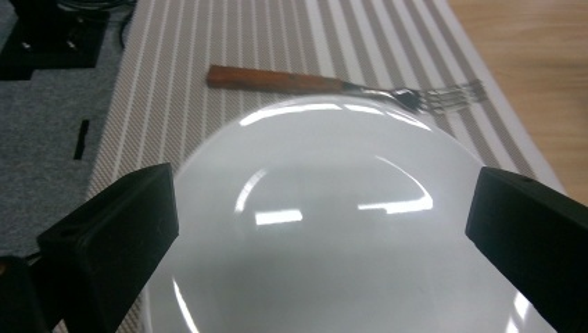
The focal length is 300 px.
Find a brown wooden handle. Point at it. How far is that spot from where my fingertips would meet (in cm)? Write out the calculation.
Where the fingertips would meet: at (319, 186), depth ≈ 11.4 cm
Brown wooden handle: at (229, 78), depth ≈ 22.0 cm
Forward = object depth - fingertip depth = 22.0 - 11.4 = 10.6 cm
Right of the fingertips ≈ -5.7 cm
Down from the fingertips ≈ -7.2 cm
Total distance = √(forward² + right² + down²) = √(10.6² + (-5.7)² + (-7.2)²) = 14.0 cm
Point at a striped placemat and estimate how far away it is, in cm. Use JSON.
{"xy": [379, 43], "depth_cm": 26.6}
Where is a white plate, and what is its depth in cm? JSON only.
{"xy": [323, 247], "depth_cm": 16.6}
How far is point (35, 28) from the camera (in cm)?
98.0
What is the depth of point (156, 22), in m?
0.256
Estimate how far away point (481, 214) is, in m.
0.084
